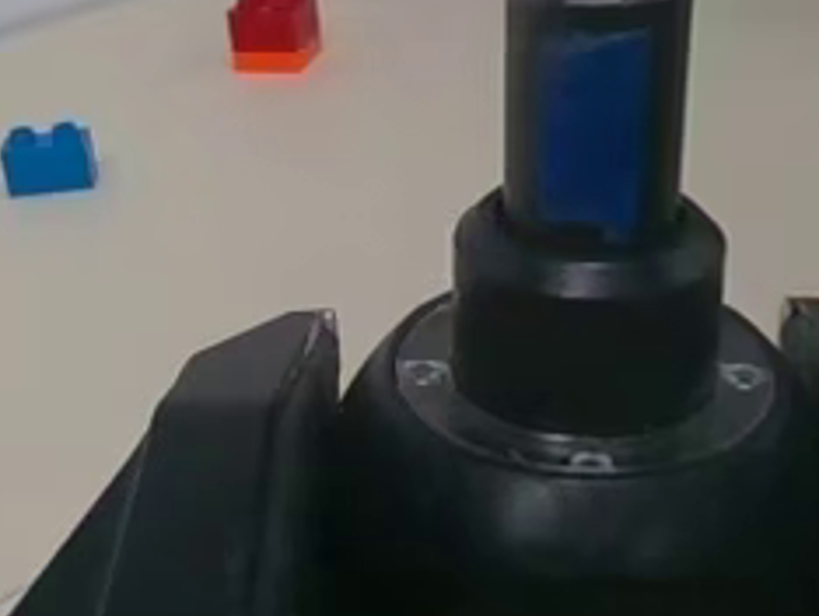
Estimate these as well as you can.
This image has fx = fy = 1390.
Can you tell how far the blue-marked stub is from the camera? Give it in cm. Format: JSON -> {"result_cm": 7.4}
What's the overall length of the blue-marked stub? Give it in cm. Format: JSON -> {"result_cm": 1.1}
